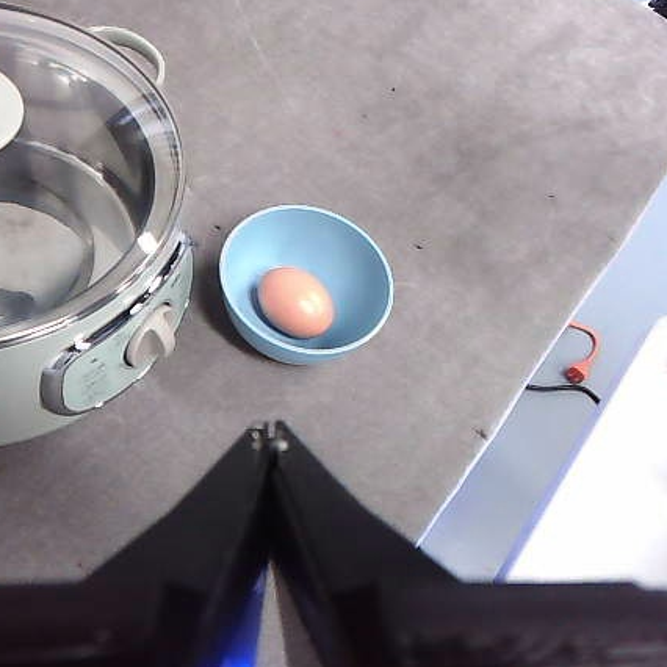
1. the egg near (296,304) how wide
about 58mm
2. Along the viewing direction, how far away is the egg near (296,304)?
about 487mm
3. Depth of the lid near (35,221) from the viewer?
about 487mm
